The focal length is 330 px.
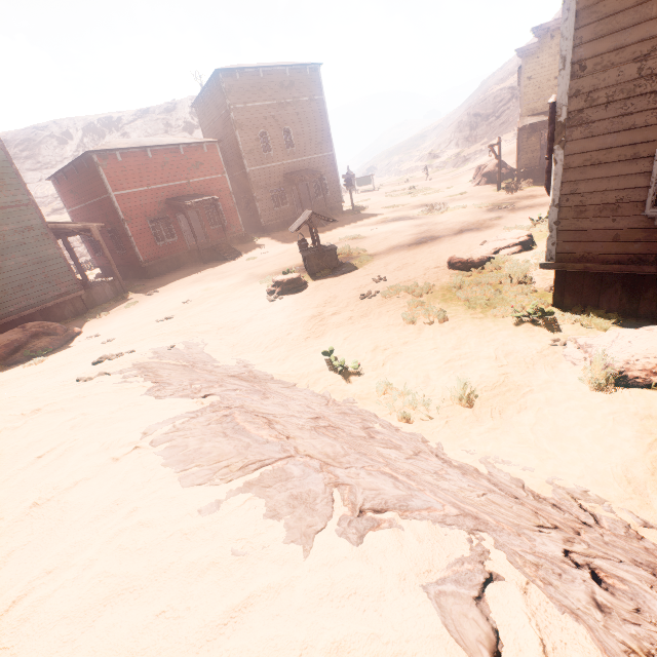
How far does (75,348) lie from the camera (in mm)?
10781

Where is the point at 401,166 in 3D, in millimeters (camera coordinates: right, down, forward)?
(14761, -32515, 66062)

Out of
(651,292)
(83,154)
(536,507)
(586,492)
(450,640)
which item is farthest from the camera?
(83,154)

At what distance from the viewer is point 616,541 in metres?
2.33

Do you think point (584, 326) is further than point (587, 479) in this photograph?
Yes

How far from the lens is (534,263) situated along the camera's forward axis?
920 centimetres

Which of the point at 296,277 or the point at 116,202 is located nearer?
the point at 296,277

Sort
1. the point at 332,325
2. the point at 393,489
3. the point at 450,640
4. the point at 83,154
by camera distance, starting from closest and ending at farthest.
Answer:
the point at 450,640 < the point at 393,489 < the point at 332,325 < the point at 83,154

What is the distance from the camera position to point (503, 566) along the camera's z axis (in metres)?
1.21

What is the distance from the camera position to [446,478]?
254 cm

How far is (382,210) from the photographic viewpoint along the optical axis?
26297mm

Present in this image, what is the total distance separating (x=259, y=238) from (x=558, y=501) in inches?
905

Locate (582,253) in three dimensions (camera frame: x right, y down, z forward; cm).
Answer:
(470, -140, 607)

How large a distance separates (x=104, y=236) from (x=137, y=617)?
83.4ft

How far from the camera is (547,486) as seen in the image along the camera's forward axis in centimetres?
339

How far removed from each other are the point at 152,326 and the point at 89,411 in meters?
9.98

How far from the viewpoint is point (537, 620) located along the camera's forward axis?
969 mm

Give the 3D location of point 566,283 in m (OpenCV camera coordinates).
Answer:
(4.77, -0.90, 6.59)

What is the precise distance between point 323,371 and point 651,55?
6.82 m

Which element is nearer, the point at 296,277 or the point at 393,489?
the point at 393,489

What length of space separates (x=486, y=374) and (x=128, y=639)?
18.0 feet

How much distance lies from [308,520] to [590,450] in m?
4.07

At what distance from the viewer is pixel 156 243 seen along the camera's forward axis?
66.4 feet
